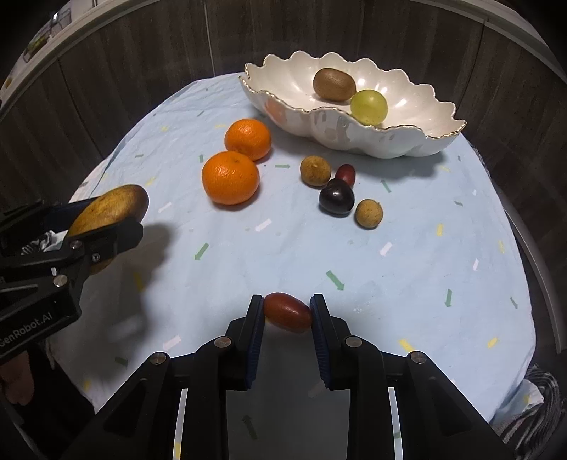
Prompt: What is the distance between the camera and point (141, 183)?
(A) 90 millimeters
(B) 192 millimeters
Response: B

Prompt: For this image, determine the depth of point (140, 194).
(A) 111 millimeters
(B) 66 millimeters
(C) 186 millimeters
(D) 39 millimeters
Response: A

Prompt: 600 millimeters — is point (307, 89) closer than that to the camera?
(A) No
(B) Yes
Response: B

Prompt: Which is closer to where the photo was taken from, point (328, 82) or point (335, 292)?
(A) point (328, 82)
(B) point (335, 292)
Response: B

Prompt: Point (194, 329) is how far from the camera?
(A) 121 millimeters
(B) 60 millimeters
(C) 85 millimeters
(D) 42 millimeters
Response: A

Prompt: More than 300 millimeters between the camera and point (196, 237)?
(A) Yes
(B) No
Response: B

